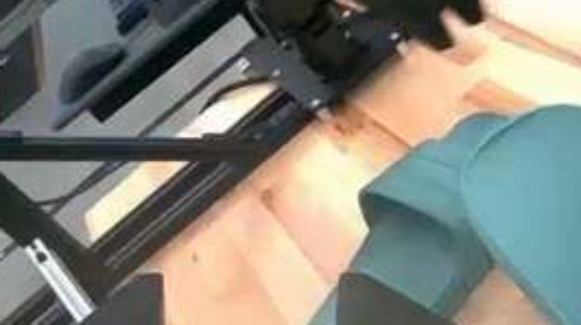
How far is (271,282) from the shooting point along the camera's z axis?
646 millimetres

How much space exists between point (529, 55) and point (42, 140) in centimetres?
46.5

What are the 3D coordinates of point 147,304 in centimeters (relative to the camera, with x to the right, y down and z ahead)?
(-1.9, 1.9, 9.1)

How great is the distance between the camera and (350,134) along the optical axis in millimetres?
734

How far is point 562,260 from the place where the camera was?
294 millimetres

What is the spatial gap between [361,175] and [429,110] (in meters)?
0.090

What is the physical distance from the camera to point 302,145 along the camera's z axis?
768 millimetres

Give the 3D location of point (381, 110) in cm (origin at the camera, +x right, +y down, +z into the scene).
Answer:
(8.8, -5.2, 73.6)

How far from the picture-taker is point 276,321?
1.997 ft

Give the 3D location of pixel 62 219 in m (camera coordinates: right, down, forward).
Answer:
(-0.262, 0.065, 0.785)

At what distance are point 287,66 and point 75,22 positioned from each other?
0.636 metres

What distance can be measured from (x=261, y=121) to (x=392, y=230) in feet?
0.993

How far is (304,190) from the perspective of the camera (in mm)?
712

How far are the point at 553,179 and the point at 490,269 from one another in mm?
225

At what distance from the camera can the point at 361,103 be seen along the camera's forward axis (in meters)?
0.764

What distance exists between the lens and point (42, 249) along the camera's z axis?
0.711 meters

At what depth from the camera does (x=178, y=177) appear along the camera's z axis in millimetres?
820
